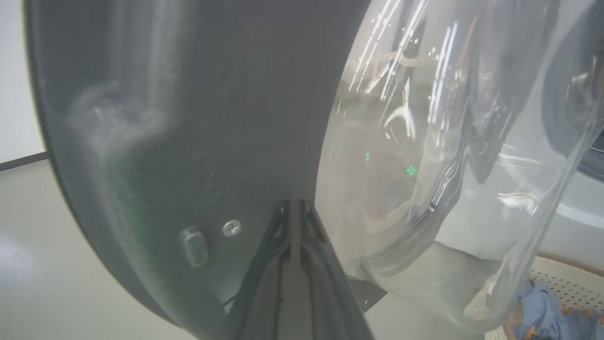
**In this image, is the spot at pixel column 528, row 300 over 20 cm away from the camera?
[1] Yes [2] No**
[1] Yes

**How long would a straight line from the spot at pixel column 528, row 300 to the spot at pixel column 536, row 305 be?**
1.6 cm

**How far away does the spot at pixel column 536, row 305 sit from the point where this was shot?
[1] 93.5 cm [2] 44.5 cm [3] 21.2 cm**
[2] 44.5 cm

